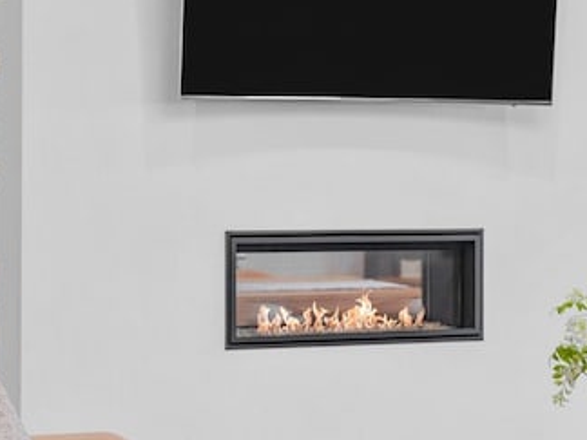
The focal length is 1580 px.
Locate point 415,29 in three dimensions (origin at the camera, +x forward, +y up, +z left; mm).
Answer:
(5408, 653, -419)

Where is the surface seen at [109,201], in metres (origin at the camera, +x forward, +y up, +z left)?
(5.16, 0.06, 0.59)

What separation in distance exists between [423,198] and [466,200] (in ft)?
0.55

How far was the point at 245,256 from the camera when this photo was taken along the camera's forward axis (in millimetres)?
5369

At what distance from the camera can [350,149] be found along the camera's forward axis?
5419 mm

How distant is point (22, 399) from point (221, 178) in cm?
96

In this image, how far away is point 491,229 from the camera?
18.4ft

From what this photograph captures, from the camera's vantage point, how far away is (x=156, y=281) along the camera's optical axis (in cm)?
521

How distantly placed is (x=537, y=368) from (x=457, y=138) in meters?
0.88

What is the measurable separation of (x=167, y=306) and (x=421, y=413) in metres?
0.99

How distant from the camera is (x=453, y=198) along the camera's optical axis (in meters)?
5.55

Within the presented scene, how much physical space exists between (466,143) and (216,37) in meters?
1.01

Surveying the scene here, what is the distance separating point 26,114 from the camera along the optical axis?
5057 millimetres

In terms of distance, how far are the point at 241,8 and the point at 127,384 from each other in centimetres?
128

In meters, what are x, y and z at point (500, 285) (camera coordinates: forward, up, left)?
(5.62, -0.23, -0.74)

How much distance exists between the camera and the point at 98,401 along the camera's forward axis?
5146mm

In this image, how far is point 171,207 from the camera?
17.1ft

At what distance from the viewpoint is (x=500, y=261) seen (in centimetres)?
562
